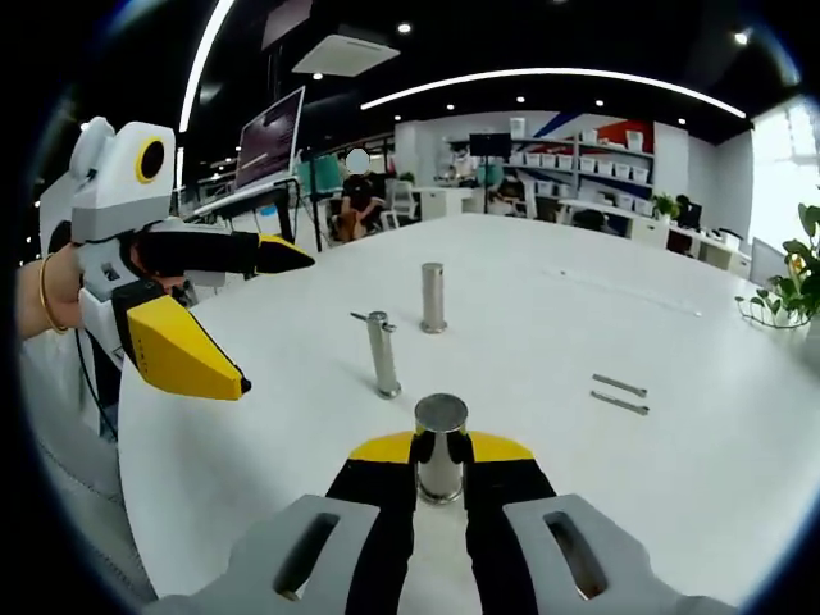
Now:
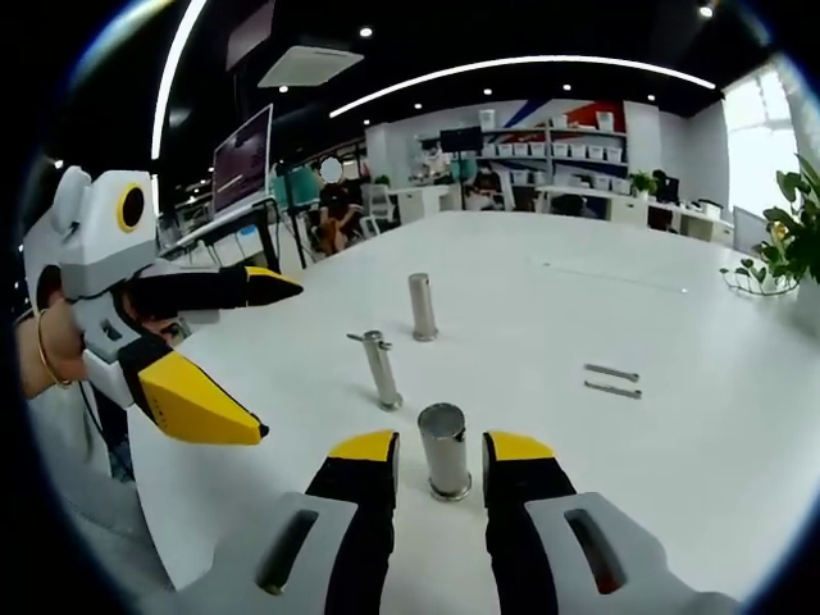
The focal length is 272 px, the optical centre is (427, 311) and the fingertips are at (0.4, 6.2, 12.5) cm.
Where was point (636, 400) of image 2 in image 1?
[642, 416]
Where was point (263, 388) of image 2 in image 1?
[261, 359]
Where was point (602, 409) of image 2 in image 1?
[607, 421]
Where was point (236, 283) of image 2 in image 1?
[246, 249]
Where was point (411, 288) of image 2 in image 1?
[424, 277]
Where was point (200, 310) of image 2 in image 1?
[207, 272]
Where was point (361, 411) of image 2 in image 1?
[358, 396]
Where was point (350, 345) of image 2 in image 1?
[353, 325]
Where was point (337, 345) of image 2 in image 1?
[341, 327]
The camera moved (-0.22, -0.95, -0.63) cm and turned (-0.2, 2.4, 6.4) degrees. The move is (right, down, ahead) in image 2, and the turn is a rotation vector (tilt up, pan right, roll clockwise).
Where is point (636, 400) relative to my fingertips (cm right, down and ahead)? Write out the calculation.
Match in image 1: (642, 416)
Lens distortion: too large to triangulate
Estimated depth ≈ 15.5 cm
Right of the camera ≈ 16.0 cm
Down from the camera ≈ 6.8 cm
Offset = (right, down, depth) - fingertips = (16.0, 6.8, 15.5) - (0.4, 6.2, 12.5) = (15.6, 0.6, 3.0) cm
Between the fingers? no
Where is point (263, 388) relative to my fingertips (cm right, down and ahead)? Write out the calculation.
Match in image 1: (261, 359)
Lens distortion: too large to triangulate
Estimated depth ≈ 21.6 cm
Right of the camera ≈ -15.6 cm
Down from the camera ≈ 7.3 cm
Offset = (right, down, depth) - fingertips = (-15.6, 7.3, 21.6) - (0.4, 6.2, 12.5) = (-16.0, 1.1, 9.1) cm
Between the fingers? no
